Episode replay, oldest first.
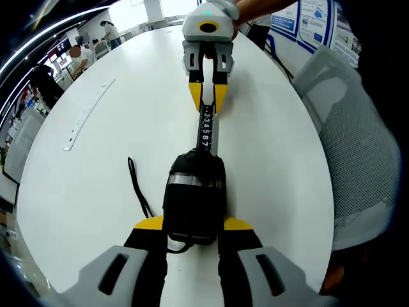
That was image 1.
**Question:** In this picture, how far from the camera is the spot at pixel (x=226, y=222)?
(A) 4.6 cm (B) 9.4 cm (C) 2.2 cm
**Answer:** (B)

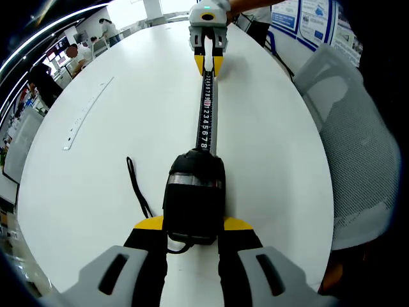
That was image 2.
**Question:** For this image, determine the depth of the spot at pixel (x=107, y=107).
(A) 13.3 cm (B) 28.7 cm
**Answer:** (B)

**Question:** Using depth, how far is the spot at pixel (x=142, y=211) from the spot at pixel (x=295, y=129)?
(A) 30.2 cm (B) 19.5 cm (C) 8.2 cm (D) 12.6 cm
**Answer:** (A)

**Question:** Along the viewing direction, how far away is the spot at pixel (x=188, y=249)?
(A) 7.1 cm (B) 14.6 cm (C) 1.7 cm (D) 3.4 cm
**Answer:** (B)

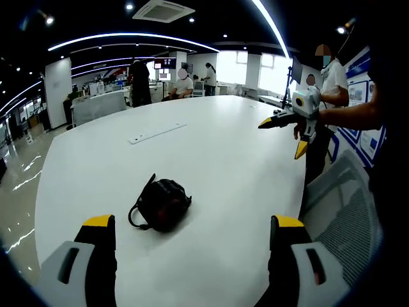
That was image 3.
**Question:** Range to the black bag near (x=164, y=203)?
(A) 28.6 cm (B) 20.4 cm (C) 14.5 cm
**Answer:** (B)

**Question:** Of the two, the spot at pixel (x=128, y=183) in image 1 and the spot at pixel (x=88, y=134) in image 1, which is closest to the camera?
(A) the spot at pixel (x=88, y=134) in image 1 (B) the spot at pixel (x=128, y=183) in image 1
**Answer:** (B)

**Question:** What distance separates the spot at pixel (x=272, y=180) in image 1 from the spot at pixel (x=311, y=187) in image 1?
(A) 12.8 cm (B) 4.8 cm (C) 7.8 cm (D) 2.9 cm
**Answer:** (C)

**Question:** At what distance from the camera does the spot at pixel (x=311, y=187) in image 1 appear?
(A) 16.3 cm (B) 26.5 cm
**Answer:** (A)

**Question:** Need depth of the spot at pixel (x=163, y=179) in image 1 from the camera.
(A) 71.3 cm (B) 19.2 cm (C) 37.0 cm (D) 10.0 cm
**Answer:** (B)

